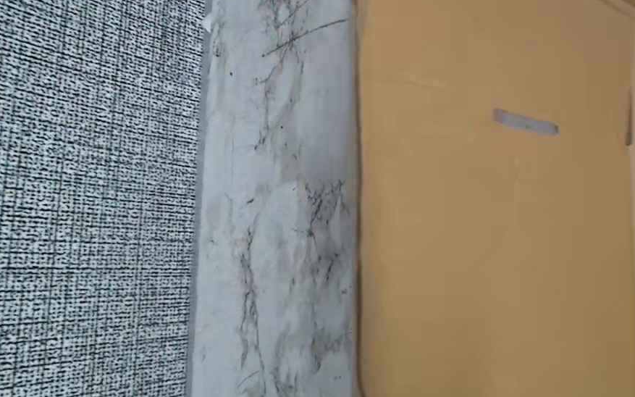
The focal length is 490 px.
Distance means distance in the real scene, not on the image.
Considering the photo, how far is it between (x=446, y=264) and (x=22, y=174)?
1.211 feet

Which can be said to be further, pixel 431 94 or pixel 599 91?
pixel 599 91

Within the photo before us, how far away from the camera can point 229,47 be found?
44.3cm

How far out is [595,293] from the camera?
6.85 inches

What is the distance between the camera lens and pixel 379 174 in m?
0.12

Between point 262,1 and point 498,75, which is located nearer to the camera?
point 498,75

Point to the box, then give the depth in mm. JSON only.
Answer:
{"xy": [499, 266], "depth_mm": 146}

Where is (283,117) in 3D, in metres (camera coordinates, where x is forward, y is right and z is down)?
(0.387, -0.025, -0.060)

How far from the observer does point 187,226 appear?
1.579ft

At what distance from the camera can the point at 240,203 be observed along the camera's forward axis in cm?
41.1

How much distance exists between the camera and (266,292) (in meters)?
0.38

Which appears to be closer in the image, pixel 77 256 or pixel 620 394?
pixel 620 394

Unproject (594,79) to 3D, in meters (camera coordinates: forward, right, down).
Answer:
(0.179, 0.107, -0.043)

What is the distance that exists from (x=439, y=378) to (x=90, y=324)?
0.37 metres

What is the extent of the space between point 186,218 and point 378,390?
1.282 ft

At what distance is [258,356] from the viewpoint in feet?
1.24

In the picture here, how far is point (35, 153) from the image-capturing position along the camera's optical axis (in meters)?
0.40

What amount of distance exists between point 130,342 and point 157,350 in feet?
0.09
